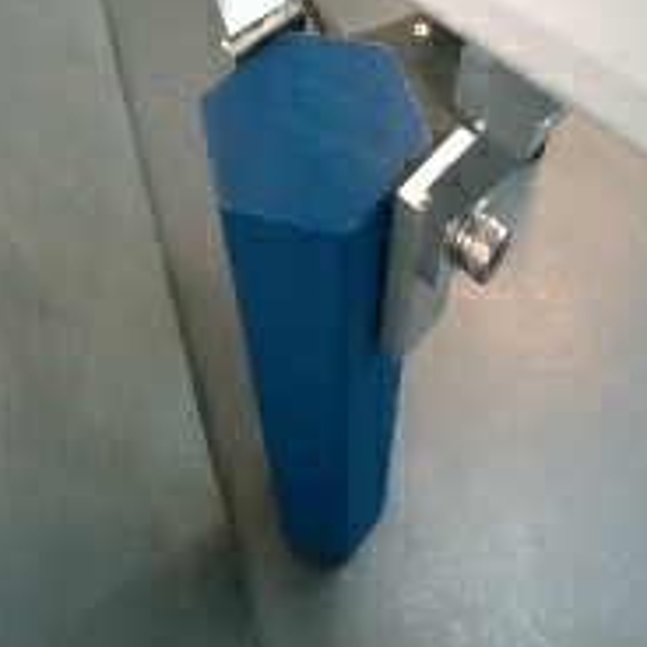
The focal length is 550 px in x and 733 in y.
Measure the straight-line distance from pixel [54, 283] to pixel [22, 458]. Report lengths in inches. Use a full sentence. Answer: Between pixel [54, 283] and pixel [22, 458], the distance is 3in.
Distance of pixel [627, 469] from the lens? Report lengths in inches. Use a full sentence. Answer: Relative to the camera, pixel [627, 469] sits at a depth of 10in.
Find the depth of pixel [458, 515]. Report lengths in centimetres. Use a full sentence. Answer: Measured from the camera, pixel [458, 515] is 23cm away.
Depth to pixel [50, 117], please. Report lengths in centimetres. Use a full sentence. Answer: Along the camera's viewing axis, pixel [50, 117] is 28cm out.
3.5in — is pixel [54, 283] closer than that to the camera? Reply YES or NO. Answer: NO
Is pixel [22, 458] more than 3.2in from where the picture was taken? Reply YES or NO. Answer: YES
